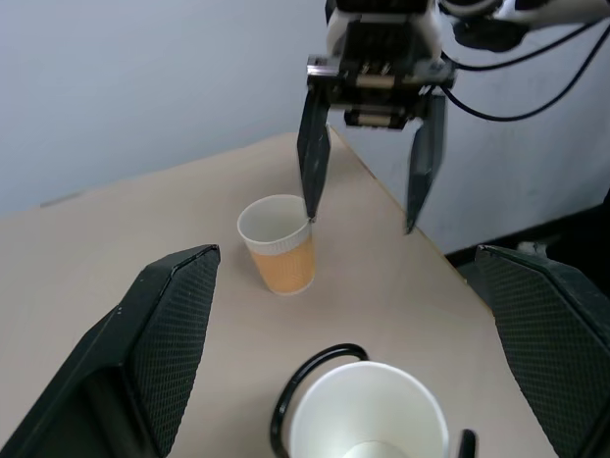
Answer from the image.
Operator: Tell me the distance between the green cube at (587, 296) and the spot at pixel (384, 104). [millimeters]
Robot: Green cube not found.
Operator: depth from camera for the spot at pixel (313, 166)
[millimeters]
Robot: 199
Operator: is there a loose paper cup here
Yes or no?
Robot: Yes.
